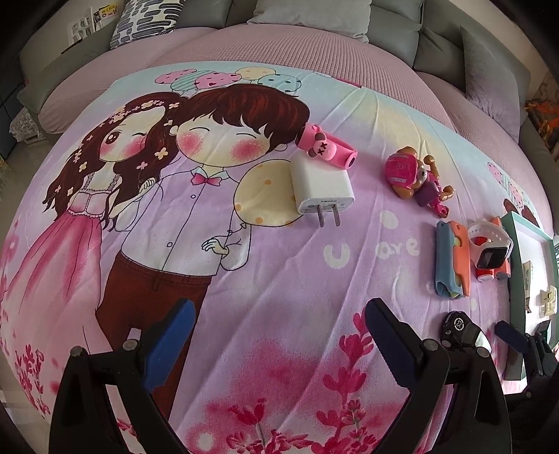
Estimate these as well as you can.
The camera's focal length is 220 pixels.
- point (x=352, y=414) z-depth (metres): 0.10
- point (x=390, y=79) minus point (x=286, y=287) depth (metres): 0.17
- d_depth(point (x=321, y=92), point (x=203, y=416)) (metres): 0.13
- point (x=340, y=170) camera depth (metres): 0.15
- distance between point (x=313, y=305) and point (x=321, y=92) (metres): 0.25
- depth to point (x=313, y=305) (metres): 0.13
